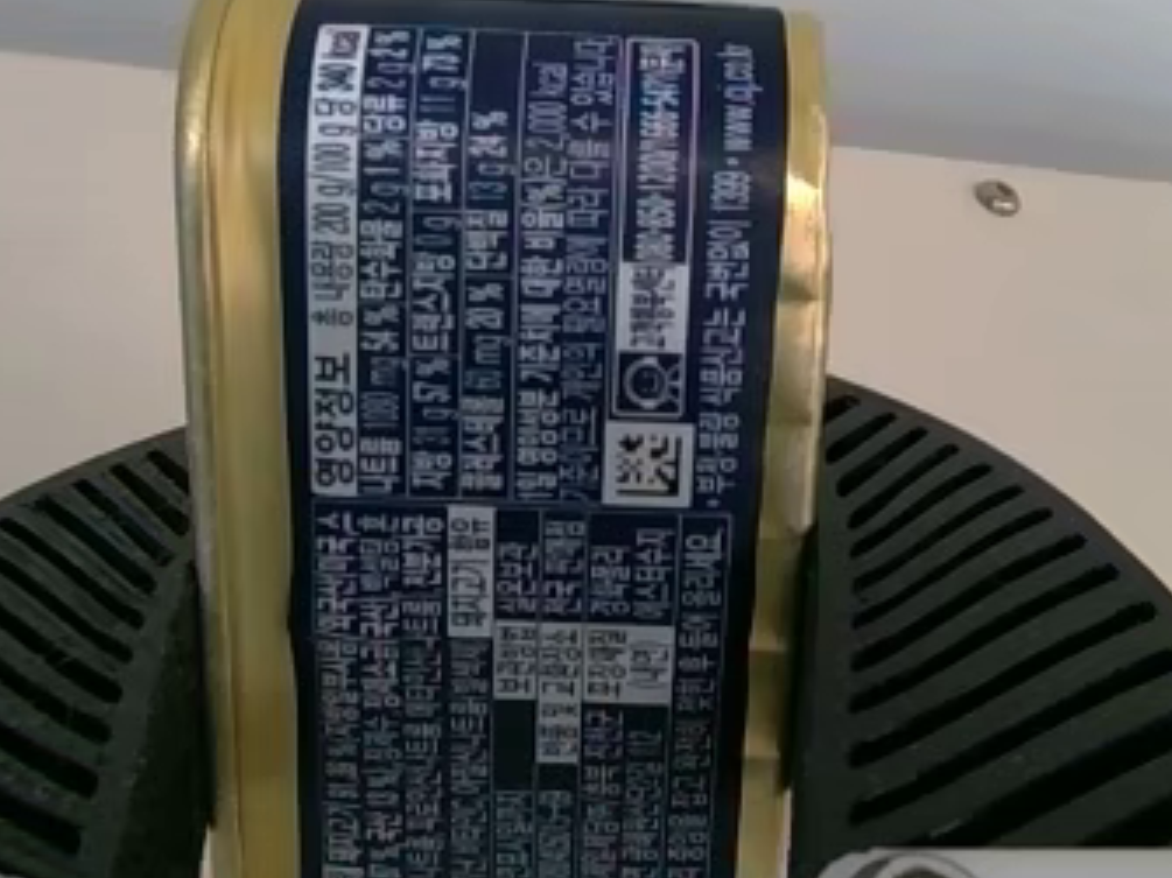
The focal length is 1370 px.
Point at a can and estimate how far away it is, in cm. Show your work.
Pixel: (505, 236)
Opposite edges: (194, 479), (813, 479)
Size in the image = 813 - 194 = 619 px
True size ~ 4.7 cm
Depth = focal length * true size / size in the image = 1370 * 4.7 / 619 = 10.4 cm
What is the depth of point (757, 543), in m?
0.105
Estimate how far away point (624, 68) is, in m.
0.098
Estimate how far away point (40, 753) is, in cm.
8.7
